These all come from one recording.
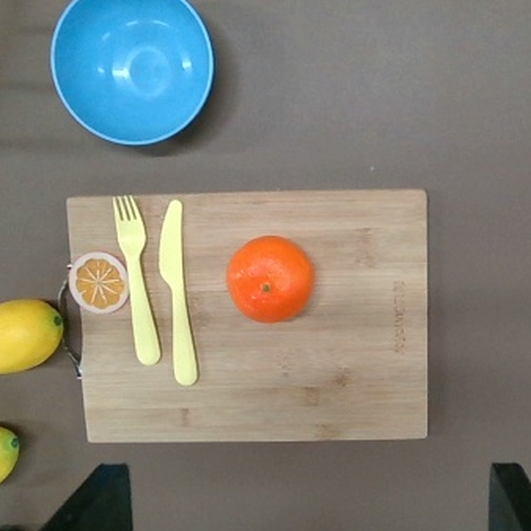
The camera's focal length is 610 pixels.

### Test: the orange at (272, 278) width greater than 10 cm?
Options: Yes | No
No

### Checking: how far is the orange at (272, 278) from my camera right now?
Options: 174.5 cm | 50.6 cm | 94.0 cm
50.6 cm

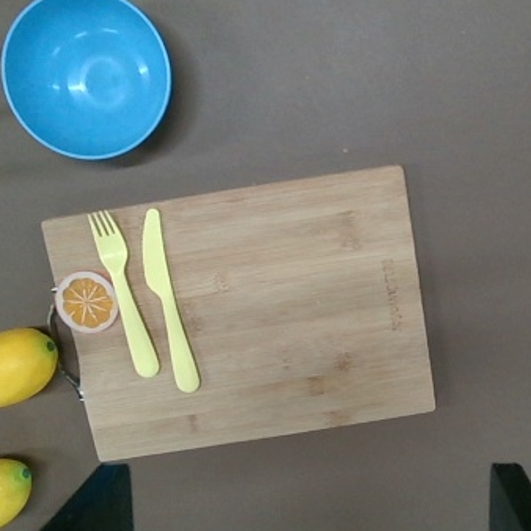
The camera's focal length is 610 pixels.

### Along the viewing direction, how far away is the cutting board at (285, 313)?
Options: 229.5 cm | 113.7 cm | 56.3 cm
56.3 cm

